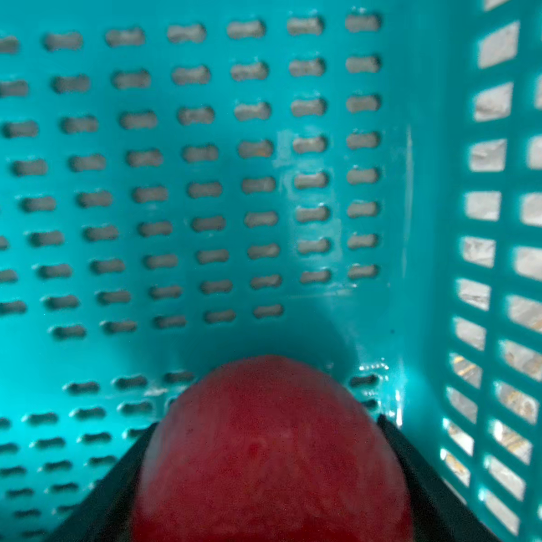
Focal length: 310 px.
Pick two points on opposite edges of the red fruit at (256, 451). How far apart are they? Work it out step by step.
True span ≈ 5.5 cm
Edge pixels: (147, 451), (391, 451)
Span in pixels = 391 - 147 = 244 px
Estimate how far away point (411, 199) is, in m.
0.090
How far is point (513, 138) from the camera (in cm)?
6.5
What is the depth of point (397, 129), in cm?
8.6
